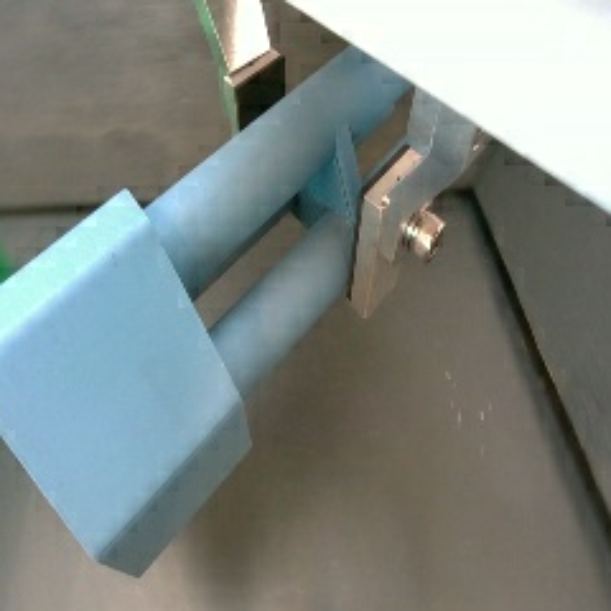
the spot at pixel (332,34) depth value - 267 mm.
estimated 3D distance, the spot at pixel (161,327) to the spot at pixel (87,451) - 23 mm.
the spot at pixel (52,548) distance from the spot at pixel (113,14) - 237 mm.
point-to-point distance the spot at pixel (332,34)–the spot at pixel (176,123) - 114 mm.
the spot at pixel (113,14) vs the spot at pixel (207,220) depth delta - 156 mm.
the spot at pixel (161,327)/the spot at pixel (52,548) closer to camera - The spot at pixel (161,327).
